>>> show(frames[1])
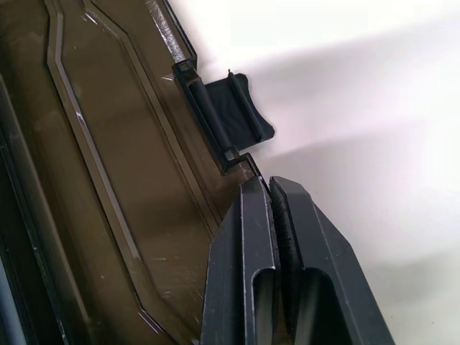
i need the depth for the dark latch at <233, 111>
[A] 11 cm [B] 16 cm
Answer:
A
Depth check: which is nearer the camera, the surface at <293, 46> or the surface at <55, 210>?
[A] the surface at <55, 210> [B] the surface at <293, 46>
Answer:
A
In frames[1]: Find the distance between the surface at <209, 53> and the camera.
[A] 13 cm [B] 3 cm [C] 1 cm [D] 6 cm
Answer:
A
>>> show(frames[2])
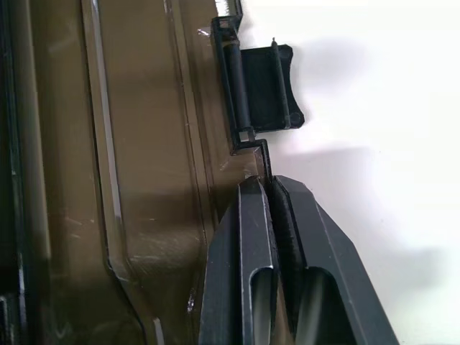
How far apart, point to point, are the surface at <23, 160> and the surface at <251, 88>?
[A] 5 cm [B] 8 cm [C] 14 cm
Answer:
B
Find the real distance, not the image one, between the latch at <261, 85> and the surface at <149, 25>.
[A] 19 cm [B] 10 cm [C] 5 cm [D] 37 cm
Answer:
C
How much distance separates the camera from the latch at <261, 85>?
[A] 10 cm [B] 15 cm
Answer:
A
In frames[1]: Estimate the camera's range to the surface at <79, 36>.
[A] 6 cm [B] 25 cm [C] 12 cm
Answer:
C
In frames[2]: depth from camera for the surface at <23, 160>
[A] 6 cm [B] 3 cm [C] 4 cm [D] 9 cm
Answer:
D
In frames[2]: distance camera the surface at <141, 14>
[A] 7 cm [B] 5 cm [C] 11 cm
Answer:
C
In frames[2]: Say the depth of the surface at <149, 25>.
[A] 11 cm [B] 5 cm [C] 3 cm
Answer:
A
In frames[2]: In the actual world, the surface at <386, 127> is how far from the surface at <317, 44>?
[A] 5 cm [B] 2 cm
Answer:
A
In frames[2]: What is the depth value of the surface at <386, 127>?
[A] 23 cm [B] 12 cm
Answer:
B
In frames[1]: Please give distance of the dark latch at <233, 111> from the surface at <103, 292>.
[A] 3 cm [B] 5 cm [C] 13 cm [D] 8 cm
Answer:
D
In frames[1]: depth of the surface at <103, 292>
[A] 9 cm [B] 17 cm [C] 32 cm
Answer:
A
